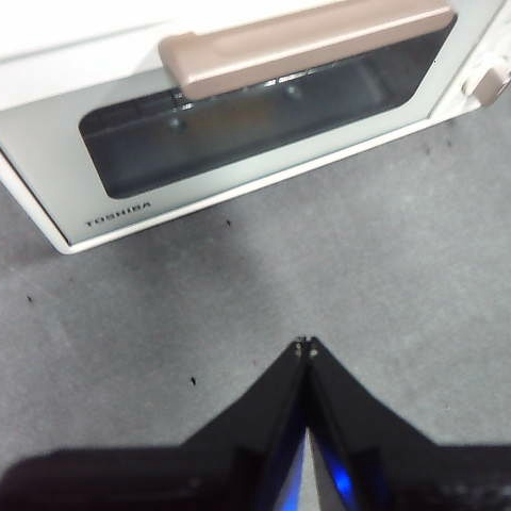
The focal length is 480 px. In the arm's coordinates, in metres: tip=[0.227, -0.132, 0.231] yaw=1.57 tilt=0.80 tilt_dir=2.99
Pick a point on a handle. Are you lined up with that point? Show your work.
Handle: at (224, 61)
Going straight down, the gripper lands at: (257, 439)
Error right in the picture ≈ -0.030 m
Error up in the picture ≈ 0.126 m
Picture right, in the arm's axes = (cos(yaw), sin(yaw)) = (cos(1.57), sin(1.57)) = (0.001, 1.000)
Picture up, in the arm's axes = (-sin(yaw), cos(yaw)) = (-1.000, 0.001)
Move = error right * picture right + error up * picture up = -0.030 * (0.001, 1.000) + 0.126 * (-1.000, 0.001) = (-0.126, -0.030) m
Goal = tip + move = (0.227, -0.132) + (-0.126, -0.030) = (0.101, -0.162) m
Length of the move = sqrt((-0.126)^2 + (-0.030)^2) = 0.130 m
Lined up (within 0.02 m)? 0.130 >= 0.02, so no
